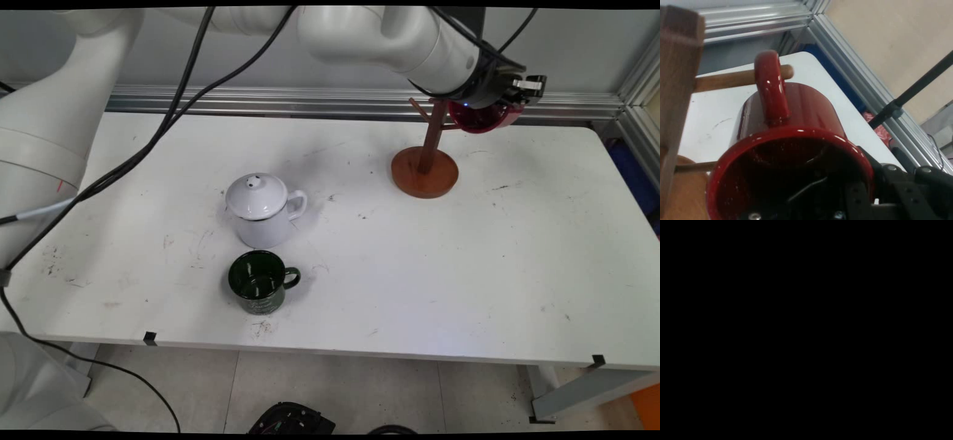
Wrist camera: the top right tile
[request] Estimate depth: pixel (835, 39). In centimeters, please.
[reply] 89.4
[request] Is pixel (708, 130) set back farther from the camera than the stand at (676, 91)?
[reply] yes
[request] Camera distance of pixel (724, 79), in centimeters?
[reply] 16.4
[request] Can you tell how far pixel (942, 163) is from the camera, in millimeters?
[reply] 768
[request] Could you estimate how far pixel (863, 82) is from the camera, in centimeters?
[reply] 86.2
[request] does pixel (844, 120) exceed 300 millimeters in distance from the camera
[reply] yes
